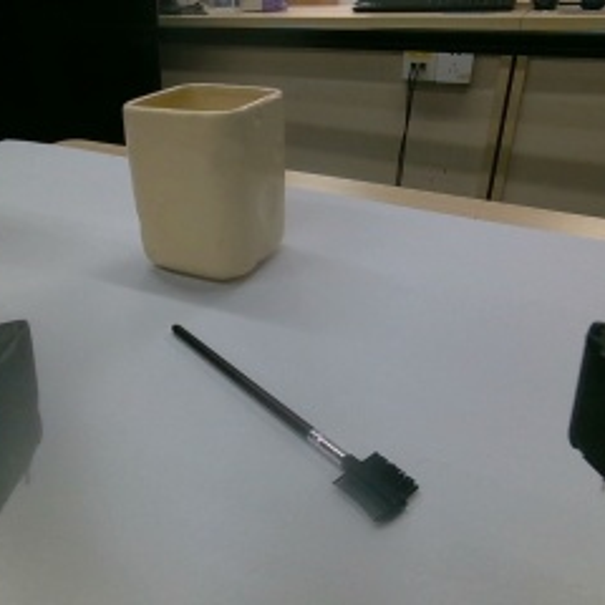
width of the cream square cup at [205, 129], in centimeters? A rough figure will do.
Approximately 10 centimeters
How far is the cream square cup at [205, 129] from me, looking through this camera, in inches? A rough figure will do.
Approximately 12 inches
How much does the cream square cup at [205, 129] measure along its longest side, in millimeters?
Approximately 135 millimeters
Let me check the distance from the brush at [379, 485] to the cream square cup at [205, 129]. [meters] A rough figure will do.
Approximately 0.20 meters
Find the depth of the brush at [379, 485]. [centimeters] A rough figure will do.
Approximately 21 centimeters
